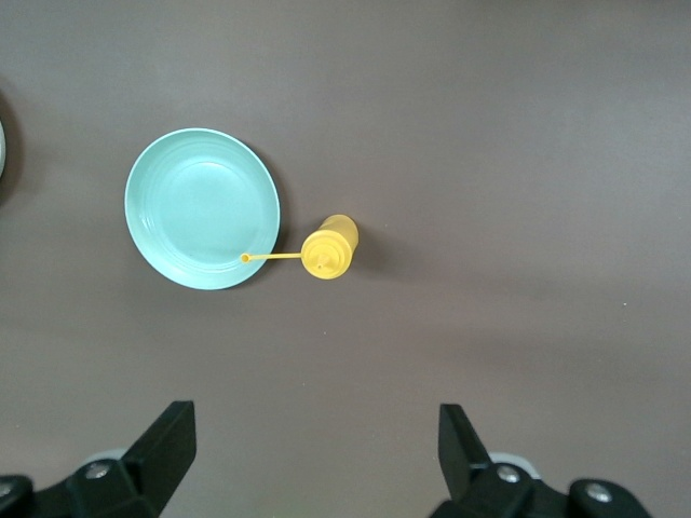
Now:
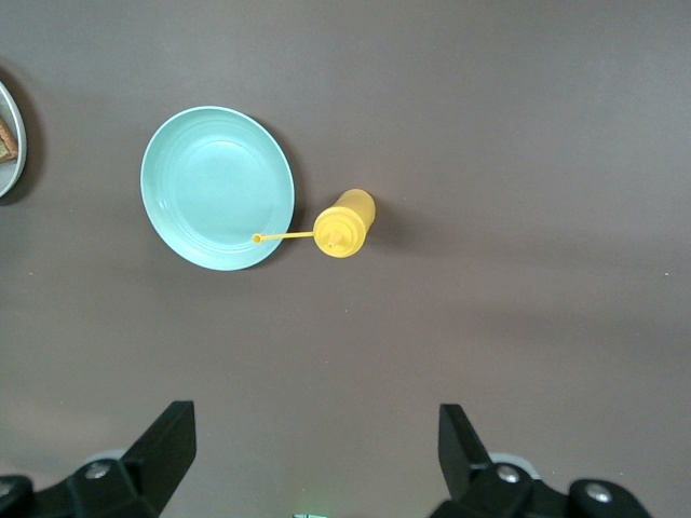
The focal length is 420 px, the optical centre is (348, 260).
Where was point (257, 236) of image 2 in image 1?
[245, 256]
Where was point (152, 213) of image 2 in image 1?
[135, 230]
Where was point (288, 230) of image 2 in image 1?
[272, 251]
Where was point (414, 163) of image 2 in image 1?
[396, 192]
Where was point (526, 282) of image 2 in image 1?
[499, 307]
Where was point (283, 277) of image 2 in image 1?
[264, 298]
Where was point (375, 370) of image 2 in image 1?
[352, 392]
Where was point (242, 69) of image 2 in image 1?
[233, 95]
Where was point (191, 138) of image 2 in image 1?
[179, 158]
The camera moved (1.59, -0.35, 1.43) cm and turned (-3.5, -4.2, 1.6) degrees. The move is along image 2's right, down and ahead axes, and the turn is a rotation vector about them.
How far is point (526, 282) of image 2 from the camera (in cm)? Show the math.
Same point in image 1: (499, 307)
Lens distortion: small
With the camera's turn undone = (499, 307) rotated by (3.5, 4.2, -1.6) degrees = (535, 277)
Parallax in x = 535 - 526 = 9 px, too small to triangulate
Depth ~ 50.4 cm
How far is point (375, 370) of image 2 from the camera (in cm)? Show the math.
Same point in image 1: (352, 392)
Lens distortion: small
With the camera's turn undone = (352, 392) rotated by (3.5, 4.2, -1.6) degrees = (386, 364)
Parallax in x = 386 - 375 = 11 px
Pixels from centre = 386 - 348 = 38 px
Depth = (focal length * move right - pixels from centre * move ahead) / parallax = (420 * 1.59 - 38 * 1.43) / 11 = (667.8 - 54.34) / 11 = 613.46 / 11 = 55.8 cm
